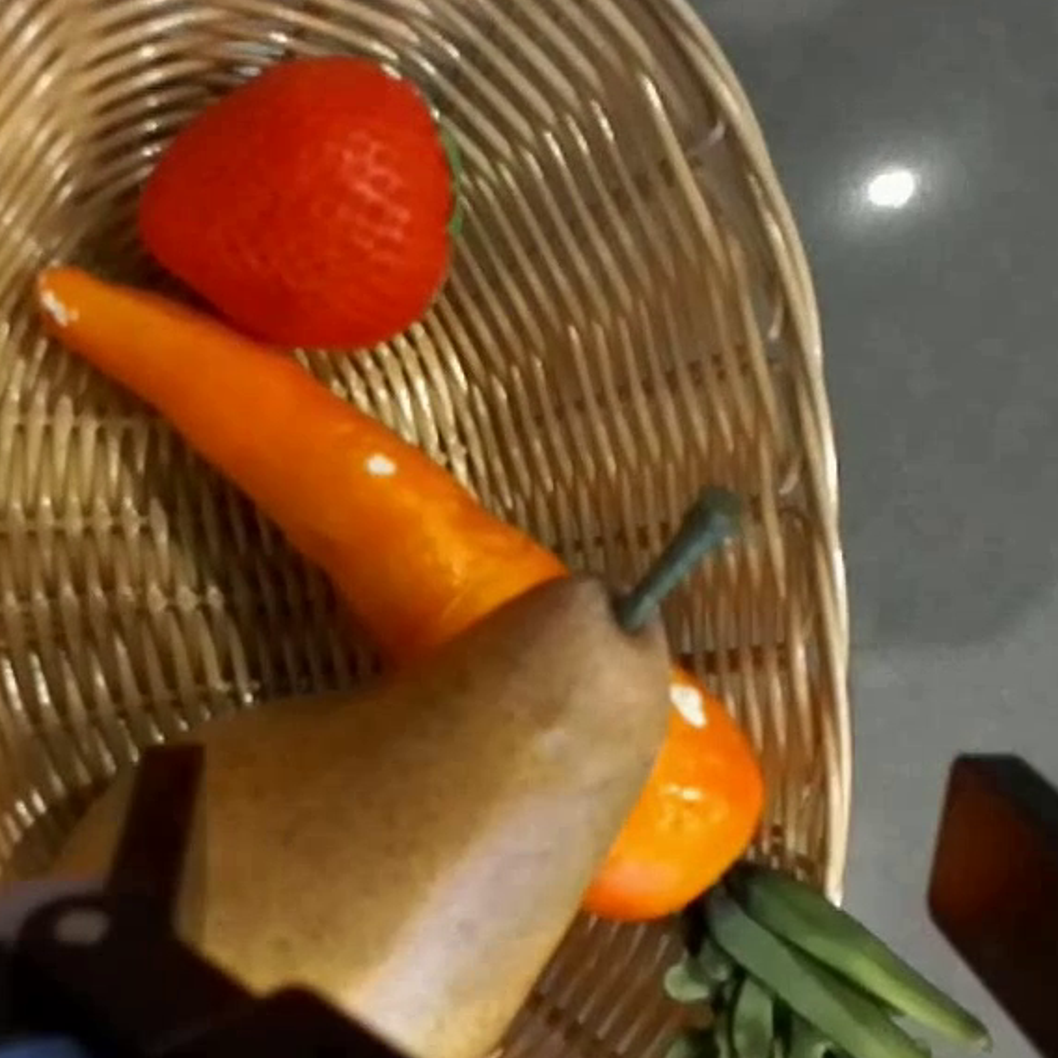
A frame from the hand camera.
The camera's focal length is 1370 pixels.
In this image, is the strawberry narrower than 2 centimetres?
No
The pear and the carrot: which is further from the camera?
The carrot
